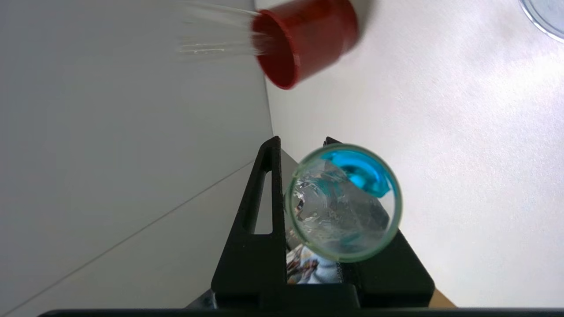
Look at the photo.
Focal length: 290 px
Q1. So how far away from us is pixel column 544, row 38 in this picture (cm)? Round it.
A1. About 18 centimeters.

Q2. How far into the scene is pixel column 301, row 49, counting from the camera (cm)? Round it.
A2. The camera is 26 centimeters from pixel column 301, row 49.

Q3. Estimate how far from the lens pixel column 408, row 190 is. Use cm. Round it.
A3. The camera is 37 centimeters from pixel column 408, row 190.

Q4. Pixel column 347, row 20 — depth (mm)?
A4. About 280 millimeters.

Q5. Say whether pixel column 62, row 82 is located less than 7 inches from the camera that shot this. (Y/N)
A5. N.

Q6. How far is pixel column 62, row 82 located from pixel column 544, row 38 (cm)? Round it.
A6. roughly 46 centimeters

